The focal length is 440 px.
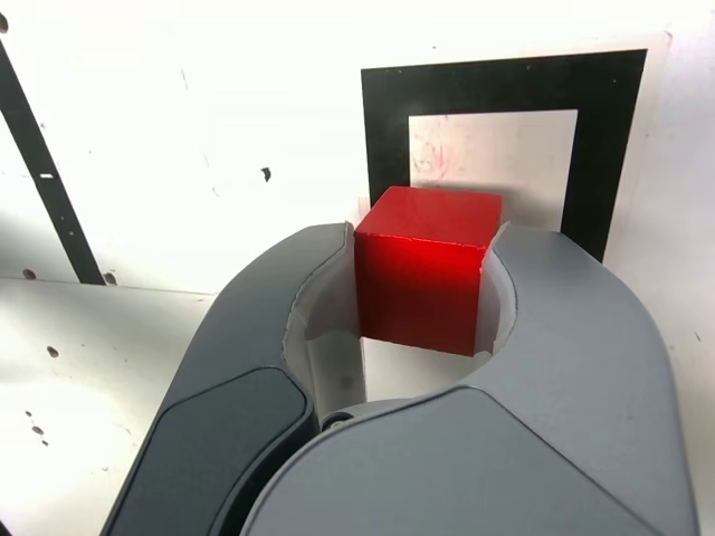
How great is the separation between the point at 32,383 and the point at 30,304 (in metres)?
0.090

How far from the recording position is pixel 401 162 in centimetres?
18.2

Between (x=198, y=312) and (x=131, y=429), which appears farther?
(x=131, y=429)

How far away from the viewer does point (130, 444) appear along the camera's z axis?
1.143 ft

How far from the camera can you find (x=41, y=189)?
24.0 centimetres

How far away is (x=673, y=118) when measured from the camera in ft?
0.493

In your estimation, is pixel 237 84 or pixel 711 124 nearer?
pixel 711 124

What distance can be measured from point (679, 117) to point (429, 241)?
0.108 meters

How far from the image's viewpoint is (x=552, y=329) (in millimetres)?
74

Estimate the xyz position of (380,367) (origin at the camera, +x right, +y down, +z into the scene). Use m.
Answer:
(0.014, 0.055, 0.240)

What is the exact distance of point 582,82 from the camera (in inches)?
5.97

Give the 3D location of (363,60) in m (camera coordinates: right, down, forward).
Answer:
(0.004, -0.080, 0.167)

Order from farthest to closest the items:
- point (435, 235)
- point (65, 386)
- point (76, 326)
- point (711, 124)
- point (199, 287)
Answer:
point (65, 386)
point (76, 326)
point (199, 287)
point (711, 124)
point (435, 235)

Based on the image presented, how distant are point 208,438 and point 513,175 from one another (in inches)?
5.94

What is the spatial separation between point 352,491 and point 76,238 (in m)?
0.260

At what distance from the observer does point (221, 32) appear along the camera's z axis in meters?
0.175

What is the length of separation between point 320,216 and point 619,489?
0.552ft

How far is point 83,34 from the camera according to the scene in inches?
7.48

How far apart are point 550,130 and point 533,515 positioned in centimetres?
14.8

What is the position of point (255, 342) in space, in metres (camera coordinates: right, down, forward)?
(-0.019, 0.014, 0.082)

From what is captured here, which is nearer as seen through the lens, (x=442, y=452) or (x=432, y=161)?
(x=442, y=452)

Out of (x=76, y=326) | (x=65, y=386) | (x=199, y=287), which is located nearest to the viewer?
(x=199, y=287)

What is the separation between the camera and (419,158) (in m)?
0.179
